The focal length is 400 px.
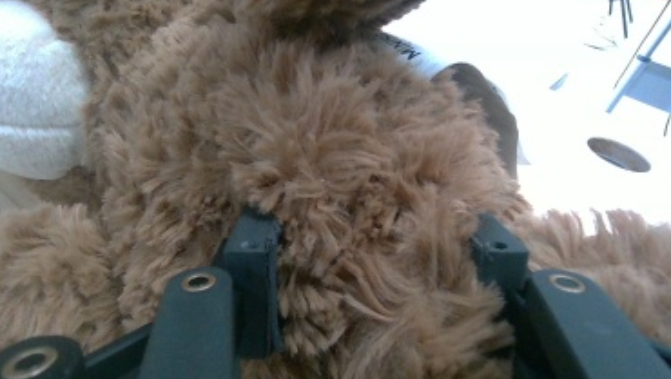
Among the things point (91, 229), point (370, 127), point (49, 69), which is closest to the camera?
point (370, 127)

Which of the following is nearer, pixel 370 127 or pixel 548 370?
pixel 548 370

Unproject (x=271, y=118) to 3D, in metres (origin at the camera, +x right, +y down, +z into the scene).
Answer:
(-0.015, -0.016, 0.089)

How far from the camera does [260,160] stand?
0.286ft

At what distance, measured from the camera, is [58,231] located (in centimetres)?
11.9

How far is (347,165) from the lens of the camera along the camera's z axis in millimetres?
85

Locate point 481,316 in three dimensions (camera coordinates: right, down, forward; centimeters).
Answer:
(2.7, 2.4, 7.4)

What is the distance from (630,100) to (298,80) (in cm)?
189.5

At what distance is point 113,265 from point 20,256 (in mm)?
34

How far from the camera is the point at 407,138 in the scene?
90 mm

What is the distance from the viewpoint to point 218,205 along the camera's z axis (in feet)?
0.298

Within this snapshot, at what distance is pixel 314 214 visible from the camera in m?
0.081

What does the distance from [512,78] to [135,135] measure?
0.417m

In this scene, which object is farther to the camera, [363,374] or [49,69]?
[49,69]

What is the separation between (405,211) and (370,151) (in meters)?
0.015

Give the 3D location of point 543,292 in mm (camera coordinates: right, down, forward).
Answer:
(35, 18, 67)

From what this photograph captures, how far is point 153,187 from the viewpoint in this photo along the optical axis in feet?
0.320

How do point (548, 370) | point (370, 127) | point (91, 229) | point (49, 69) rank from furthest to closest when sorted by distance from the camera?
1. point (49, 69)
2. point (91, 229)
3. point (370, 127)
4. point (548, 370)

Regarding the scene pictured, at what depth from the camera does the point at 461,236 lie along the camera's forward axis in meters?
0.082

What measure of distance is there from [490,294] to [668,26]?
1762mm

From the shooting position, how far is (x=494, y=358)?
0.238 feet

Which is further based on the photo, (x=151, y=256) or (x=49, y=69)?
(x=49, y=69)

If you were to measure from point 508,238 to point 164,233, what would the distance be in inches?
3.03
